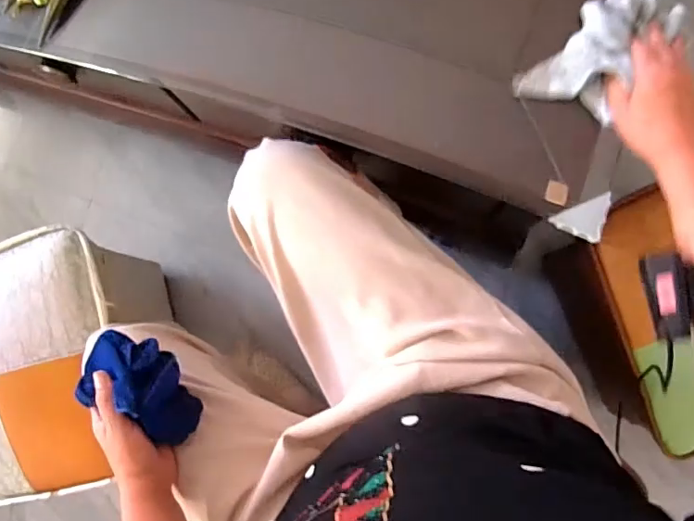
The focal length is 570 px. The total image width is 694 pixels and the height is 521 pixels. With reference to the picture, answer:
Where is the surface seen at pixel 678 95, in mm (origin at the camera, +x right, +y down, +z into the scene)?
(279, -147, 414)

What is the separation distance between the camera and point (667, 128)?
0.402m

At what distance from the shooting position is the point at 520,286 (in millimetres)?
943

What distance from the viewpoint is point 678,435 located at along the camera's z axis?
58.9 centimetres

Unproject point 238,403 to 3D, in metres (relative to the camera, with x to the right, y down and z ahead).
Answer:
(-0.118, 0.151, 0.592)

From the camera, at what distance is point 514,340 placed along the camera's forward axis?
486 mm

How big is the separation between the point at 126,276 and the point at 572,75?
85.2 cm

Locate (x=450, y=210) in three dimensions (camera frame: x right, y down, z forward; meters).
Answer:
(0.142, -0.070, 0.785)

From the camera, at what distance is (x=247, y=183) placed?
0.561 meters

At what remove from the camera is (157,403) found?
484 mm

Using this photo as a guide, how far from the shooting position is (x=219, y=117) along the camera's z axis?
2.349ft

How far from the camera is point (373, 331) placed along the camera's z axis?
0.509 meters

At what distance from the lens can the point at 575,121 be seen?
0.497 m
